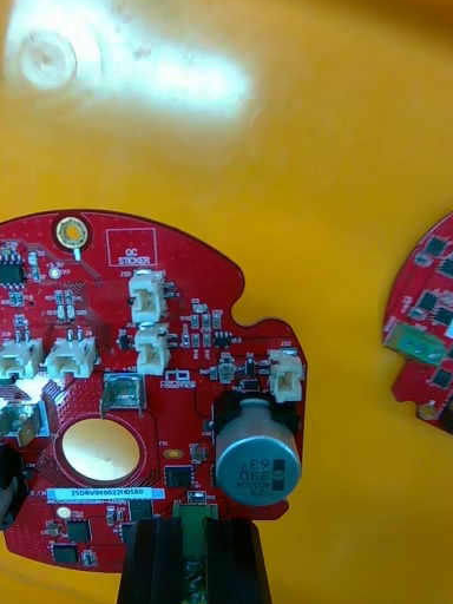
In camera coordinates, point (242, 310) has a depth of 173 mm.
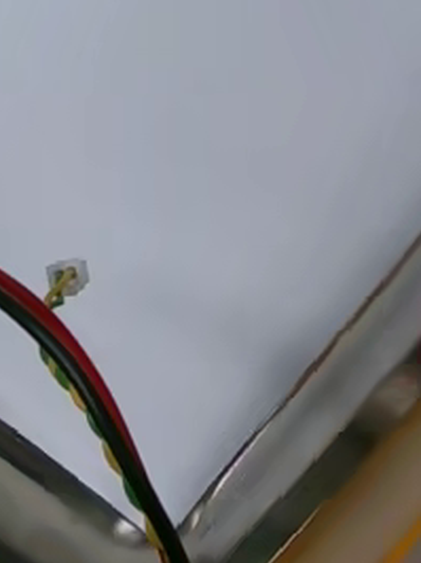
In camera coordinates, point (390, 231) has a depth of 231 mm.
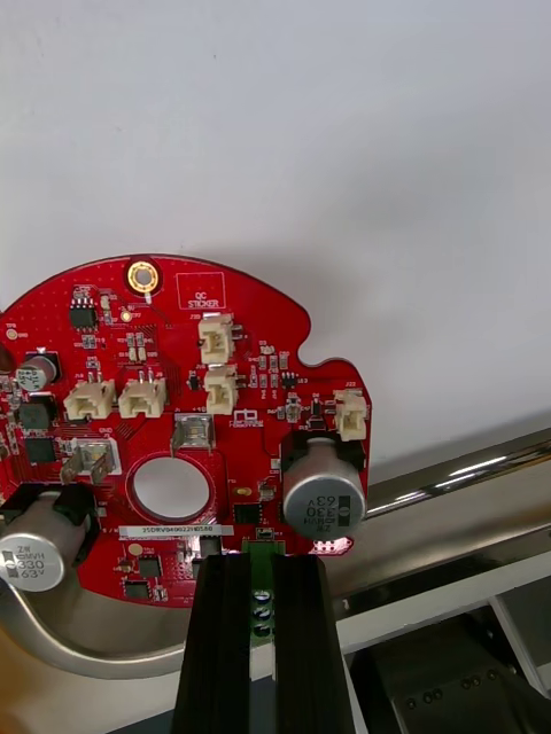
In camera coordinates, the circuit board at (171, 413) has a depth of 104 mm.
